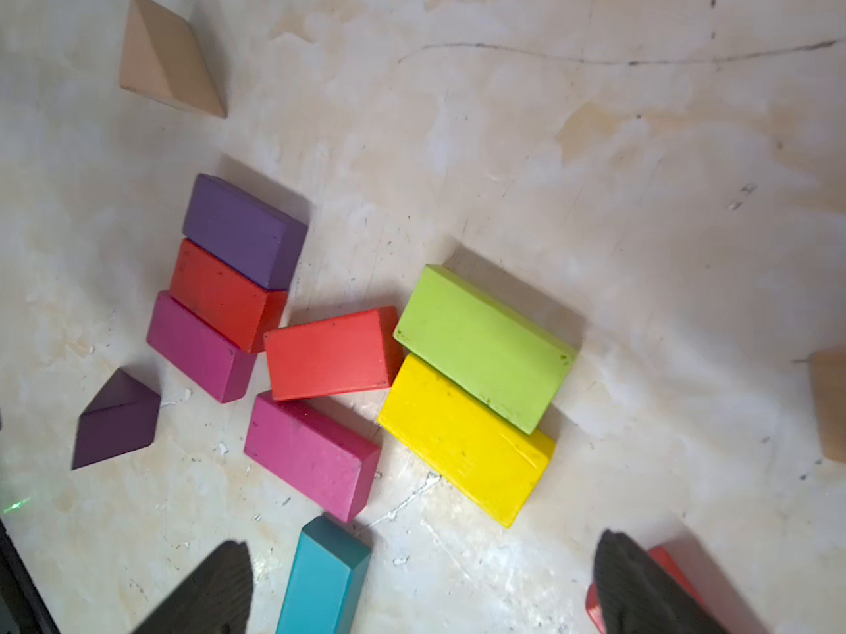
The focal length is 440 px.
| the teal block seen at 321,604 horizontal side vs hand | left |
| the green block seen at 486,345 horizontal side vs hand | right |
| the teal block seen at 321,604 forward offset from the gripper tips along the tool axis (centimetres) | 5.5 |
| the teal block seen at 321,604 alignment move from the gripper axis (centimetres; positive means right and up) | [-4.4, -10.4] |
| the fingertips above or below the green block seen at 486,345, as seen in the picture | below |
